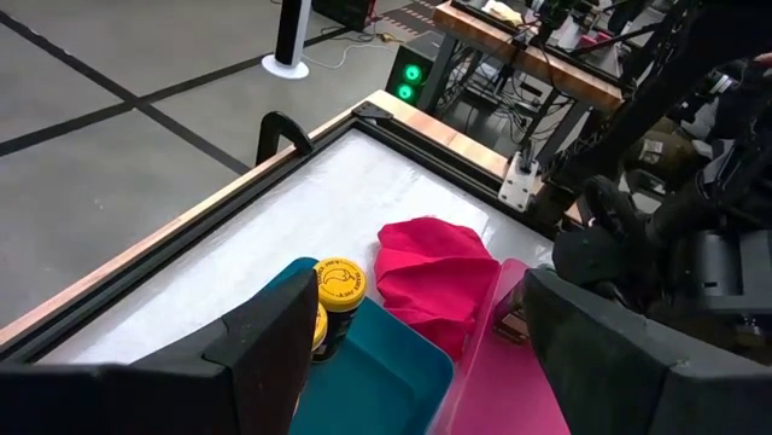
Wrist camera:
Question: Along the approach direction, how far must the gripper still advance to reach the blue tray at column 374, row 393 (centimetres)?
Answer: 20.7

Question: Before grasping, in my camera's picture, do I need to go up or down to point straight at the blue tray?
Answer: down

Question: Estimate the straight-line distance from the gripper tips to the yellow-lidded jar at column 341, row 279. Give it in centimetres.
Answer: 22.9

Question: What's the lateral misalignment of the blue tray relative to the jaws (centimetres)?
Answer: left 2.5

